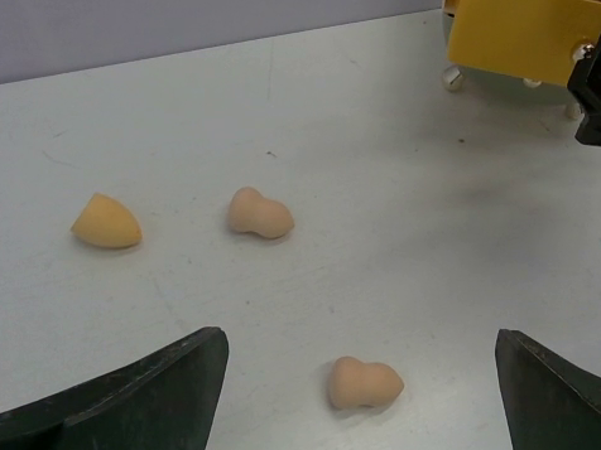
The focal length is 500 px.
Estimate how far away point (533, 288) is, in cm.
46.4
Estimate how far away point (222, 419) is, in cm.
36.4
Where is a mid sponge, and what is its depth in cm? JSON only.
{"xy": [259, 212], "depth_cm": 42.0}
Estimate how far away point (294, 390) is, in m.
0.383
